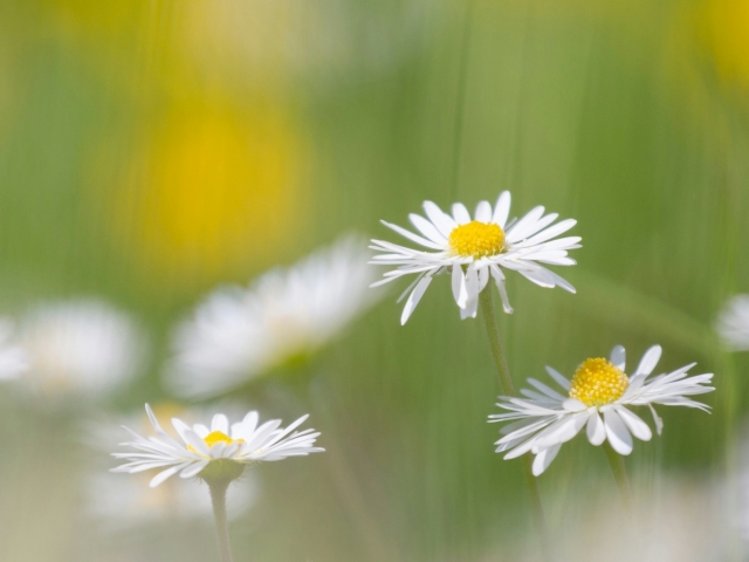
What's the distance to the daisy flower @ (x=592, y=404) from the camera position in cm? No need to be exact.
12 centimetres

The pollen covered disc @ (x=476, y=239) is how far from the camera in cm? No need to be exact.
14 centimetres

How far from the camera would you say pixel (x=261, y=329) is in cm? No need to be exact.
18 centimetres

What's the range from the camera to pixel (x=616, y=118) in cm? No need to be exact.
20 centimetres

Depth of pixel (x=631, y=272) from the viewer in cm? No need to be exact.
18 centimetres

Any idea how far pixel (x=631, y=272) is from the pollen covered disc @ (x=476, y=239) in cm? No need to be exact.
5 centimetres

Tell me how far into the scene pixel (x=313, y=386) sits, measured from the camera. Answer in cm. No need to be exact.
17 centimetres

